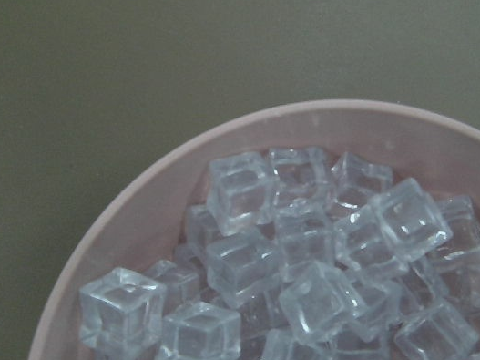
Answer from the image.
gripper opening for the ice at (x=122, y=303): 0.029 m
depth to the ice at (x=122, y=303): 0.156 m
